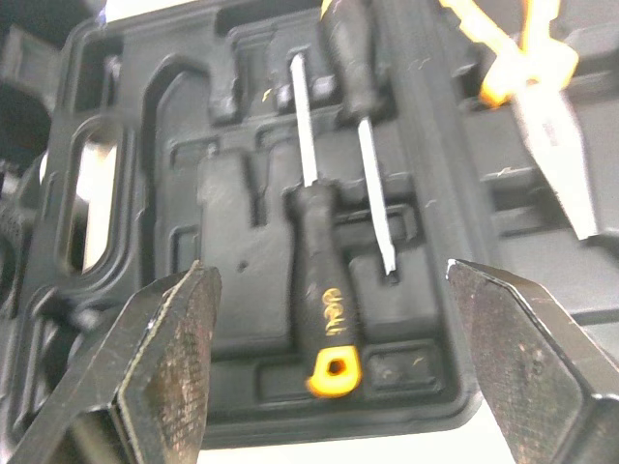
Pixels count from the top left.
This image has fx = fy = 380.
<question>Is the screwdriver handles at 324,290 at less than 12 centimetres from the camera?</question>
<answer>no</answer>
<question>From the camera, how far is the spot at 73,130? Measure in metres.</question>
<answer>about 0.202 metres</answer>
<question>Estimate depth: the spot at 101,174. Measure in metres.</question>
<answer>about 0.213 metres</answer>
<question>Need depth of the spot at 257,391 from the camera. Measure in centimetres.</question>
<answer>about 15.2 centimetres</answer>
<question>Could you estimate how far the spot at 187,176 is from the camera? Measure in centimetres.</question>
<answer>about 19.9 centimetres</answer>
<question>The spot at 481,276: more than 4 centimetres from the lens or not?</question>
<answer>yes</answer>
